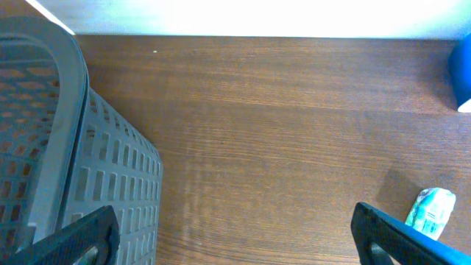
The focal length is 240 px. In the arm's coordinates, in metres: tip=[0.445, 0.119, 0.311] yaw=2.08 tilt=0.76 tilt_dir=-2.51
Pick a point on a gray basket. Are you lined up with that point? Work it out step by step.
Gray basket: at (66, 147)
Where the gripper would land if lowered straight down: (257, 210)
Offset right in the picture ≈ -0.123 m
Offset up in the picture ≈ 0.041 m
Picture right, in the arm's axes = (cos(yaw), sin(yaw)) = (cos(2.08), sin(2.08)) = (-0.487, 0.873)
Picture up, in the arm's axes = (-sin(yaw), cos(yaw)) = (-0.873, -0.487)
Move = offset right * picture right + offset up * picture up = -0.123 * (-0.487, 0.873) + 0.041 * (-0.873, -0.487) = (0.024, -0.127) m
Target = tip + move = (0.445, 0.119) + (0.024, -0.127) = (0.469, -0.008) m
Distance to move = sqrt(0.024^2 + (-0.127)^2) = 0.129 m
Lined up (within 0.02 m)? 0.129 >= 0.02, so no
